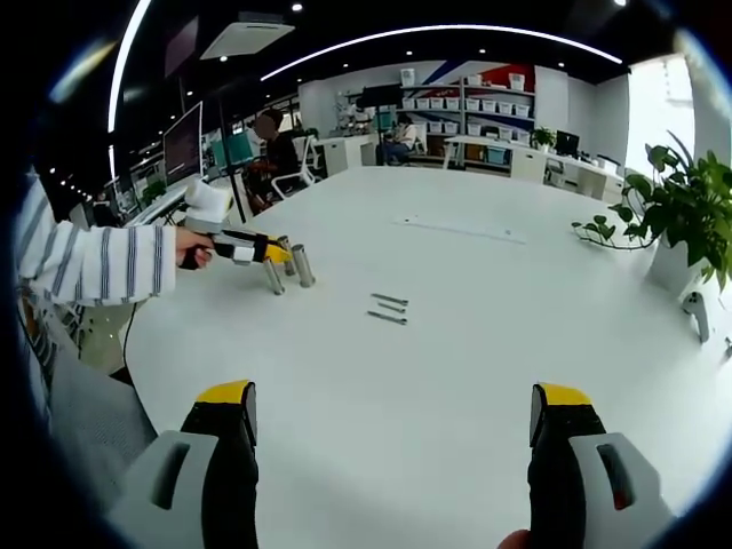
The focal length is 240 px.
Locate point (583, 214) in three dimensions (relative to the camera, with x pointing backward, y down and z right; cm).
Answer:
(-54.7, -20.5, 64.3)

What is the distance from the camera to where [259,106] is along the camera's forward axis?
4.588 ft

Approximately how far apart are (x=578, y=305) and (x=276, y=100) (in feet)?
23.625

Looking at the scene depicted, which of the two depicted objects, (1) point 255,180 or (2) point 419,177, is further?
(1) point 255,180

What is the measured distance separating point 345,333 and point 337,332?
0.010 m

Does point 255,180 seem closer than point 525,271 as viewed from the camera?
No

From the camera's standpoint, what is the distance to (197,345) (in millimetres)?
266

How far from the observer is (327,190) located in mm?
788

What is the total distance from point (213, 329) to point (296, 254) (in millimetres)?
175

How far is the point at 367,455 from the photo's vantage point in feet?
0.536

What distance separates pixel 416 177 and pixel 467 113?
186.41 inches

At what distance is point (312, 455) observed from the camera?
0.163 meters

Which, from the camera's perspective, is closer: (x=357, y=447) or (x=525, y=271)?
(x=357, y=447)

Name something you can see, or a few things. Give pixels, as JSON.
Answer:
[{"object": "striped sleeve", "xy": [80, 263]}]

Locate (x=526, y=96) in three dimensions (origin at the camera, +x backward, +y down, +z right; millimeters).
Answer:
(-3152, -3687, 2935)

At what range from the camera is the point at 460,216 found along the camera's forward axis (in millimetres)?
525

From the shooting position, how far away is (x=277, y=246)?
1.148 feet

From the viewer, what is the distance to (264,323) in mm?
299
